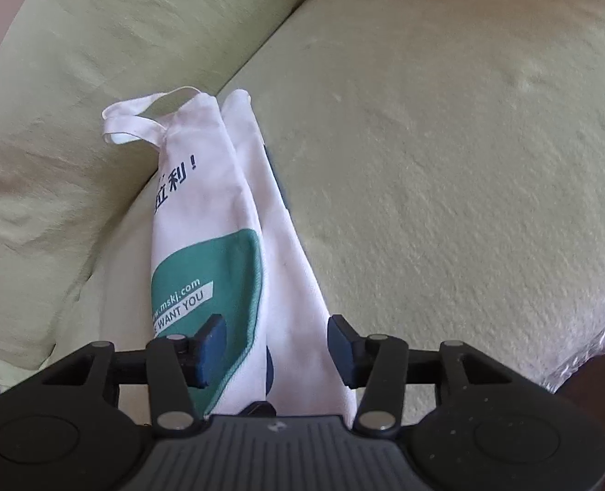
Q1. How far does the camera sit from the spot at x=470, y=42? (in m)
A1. 0.24 m.

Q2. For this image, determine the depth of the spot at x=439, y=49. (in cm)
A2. 26 cm.

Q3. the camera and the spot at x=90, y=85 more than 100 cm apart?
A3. No.

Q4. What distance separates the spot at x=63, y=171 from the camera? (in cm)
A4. 54 cm.

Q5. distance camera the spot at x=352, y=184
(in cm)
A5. 27 cm.

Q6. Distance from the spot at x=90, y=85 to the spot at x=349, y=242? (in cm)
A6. 54 cm.

